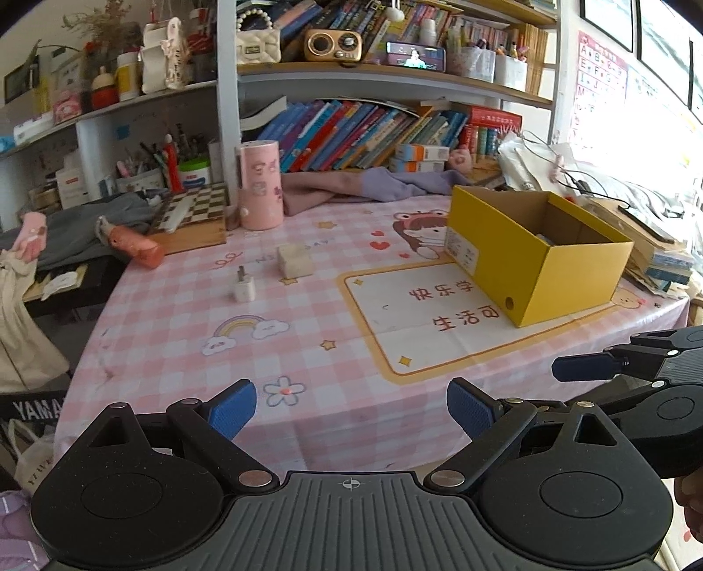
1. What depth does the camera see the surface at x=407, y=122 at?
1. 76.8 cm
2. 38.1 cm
1.
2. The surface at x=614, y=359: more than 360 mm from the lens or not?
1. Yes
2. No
2.
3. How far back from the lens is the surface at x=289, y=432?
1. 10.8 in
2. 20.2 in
1.
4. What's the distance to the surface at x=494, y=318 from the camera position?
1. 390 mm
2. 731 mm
1.
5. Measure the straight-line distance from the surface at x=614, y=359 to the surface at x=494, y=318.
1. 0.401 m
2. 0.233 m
2.
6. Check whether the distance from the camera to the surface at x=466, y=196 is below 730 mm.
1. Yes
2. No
1.
